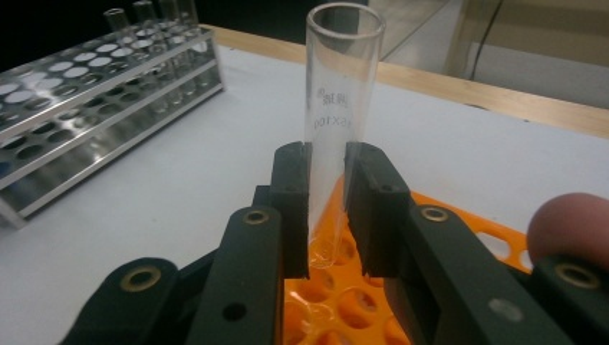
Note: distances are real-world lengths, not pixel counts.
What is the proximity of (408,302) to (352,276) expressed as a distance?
8.4 centimetres

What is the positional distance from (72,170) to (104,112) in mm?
55

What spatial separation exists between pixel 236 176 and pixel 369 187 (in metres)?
0.21

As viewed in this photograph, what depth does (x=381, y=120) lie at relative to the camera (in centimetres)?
33.0

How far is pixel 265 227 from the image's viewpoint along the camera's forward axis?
6.8 cm

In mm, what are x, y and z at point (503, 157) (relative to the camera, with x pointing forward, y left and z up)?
(281, -181, 13)

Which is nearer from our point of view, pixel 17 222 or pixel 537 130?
pixel 17 222

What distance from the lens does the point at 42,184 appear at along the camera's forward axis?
24.6 cm

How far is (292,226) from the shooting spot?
0.248 feet

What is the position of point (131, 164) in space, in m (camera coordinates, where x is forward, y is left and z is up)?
(0.293, 0.163, 0.007)

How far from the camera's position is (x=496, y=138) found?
300 millimetres

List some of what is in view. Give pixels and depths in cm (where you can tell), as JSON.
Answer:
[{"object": "orange tube rack", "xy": [345, 302], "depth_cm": 14.4}, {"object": "clear glass test tube", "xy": [343, 86]}]

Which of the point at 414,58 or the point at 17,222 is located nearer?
the point at 17,222

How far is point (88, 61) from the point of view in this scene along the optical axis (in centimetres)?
28.9

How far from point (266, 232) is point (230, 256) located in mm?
10

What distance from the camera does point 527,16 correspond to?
1.18 meters

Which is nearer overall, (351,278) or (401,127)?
(351,278)

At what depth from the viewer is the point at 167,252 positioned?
8.78 inches
